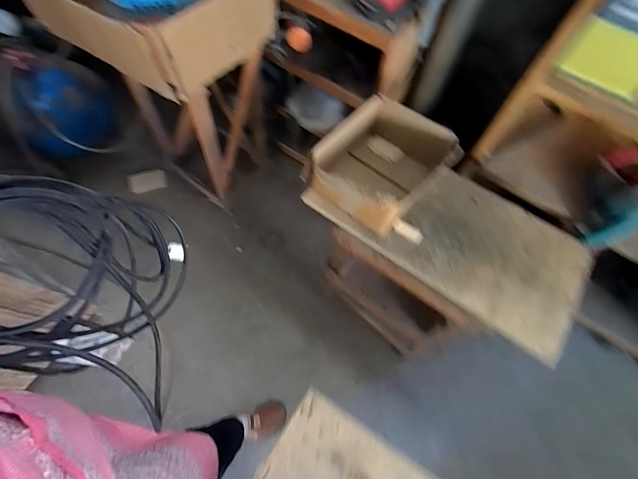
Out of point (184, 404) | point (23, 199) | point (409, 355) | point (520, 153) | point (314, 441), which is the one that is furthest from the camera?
point (409, 355)

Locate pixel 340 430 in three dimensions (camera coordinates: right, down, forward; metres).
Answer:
(0.034, 0.304, 0.526)

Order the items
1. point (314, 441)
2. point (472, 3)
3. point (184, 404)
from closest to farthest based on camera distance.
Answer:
point (314, 441) < point (472, 3) < point (184, 404)

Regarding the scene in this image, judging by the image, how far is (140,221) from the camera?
602mm

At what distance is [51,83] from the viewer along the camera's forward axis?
1015 millimetres

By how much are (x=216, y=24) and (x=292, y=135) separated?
29.38 inches

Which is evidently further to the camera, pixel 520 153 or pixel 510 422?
pixel 510 422

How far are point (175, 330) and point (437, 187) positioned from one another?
3.218ft

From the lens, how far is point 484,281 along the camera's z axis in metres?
0.728

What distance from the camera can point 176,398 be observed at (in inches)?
42.59

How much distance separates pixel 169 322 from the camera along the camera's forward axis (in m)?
1.170

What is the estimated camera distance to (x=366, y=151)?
0.868m

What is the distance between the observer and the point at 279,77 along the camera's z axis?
1141 mm

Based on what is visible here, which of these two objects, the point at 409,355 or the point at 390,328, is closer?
the point at 390,328

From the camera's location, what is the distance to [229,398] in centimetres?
110.2

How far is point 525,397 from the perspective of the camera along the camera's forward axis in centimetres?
123.6

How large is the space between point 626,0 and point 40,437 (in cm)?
101.2

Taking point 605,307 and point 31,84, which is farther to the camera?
point 605,307

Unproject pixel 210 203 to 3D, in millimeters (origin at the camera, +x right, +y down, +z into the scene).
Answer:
(-440, -145, 1343)

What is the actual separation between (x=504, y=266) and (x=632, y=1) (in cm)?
50.2

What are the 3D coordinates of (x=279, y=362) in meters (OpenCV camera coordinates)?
(-0.136, 0.426, 1.150)

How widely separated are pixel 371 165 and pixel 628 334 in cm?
114.4

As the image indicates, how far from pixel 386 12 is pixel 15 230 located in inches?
54.28
